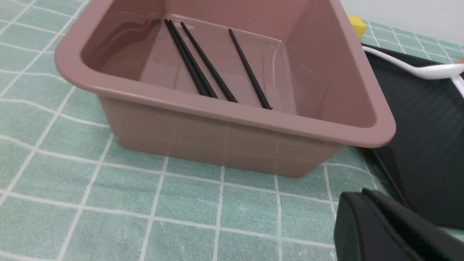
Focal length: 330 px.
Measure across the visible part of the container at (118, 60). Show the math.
Actual span ≈ 21.1 cm
Edge pixels: (82, 88), (380, 88)
Apparent span = 380 - 82 = 298 px
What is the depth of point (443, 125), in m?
0.390
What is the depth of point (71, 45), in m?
0.198
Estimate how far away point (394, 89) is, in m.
0.421
